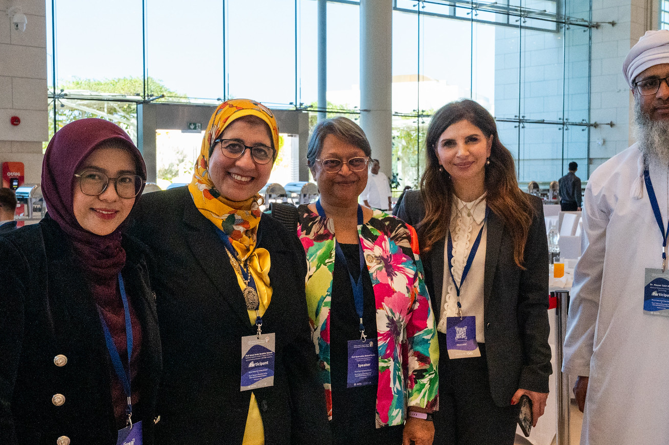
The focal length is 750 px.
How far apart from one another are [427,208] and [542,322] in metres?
0.48

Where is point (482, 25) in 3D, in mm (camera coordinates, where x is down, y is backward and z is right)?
(-4071, -15778, 3075)

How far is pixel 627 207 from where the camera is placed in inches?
90.2

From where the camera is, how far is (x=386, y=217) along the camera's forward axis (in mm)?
2121

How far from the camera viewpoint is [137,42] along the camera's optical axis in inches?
446

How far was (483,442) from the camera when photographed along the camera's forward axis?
2.09m

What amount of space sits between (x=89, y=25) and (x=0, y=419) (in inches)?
413

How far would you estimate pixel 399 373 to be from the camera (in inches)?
78.7

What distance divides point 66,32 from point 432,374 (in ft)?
32.9

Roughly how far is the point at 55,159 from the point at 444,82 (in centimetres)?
1403

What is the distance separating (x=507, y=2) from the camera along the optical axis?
1630 cm

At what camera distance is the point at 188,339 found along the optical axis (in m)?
1.64

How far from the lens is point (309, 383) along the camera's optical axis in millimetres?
1821

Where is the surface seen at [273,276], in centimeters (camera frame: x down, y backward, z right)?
(13, -177, -14)

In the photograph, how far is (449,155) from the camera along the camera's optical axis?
2189 millimetres

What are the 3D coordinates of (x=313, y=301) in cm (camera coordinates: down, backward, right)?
(21, -195, -5)

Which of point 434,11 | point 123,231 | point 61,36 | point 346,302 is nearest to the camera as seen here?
point 123,231

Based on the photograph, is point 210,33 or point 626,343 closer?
point 626,343

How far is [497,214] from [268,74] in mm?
10968

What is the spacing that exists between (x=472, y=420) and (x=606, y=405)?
51 centimetres

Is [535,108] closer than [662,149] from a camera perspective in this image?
No

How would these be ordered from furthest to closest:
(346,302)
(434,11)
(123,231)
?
1. (434,11)
2. (346,302)
3. (123,231)

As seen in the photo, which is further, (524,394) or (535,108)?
(535,108)
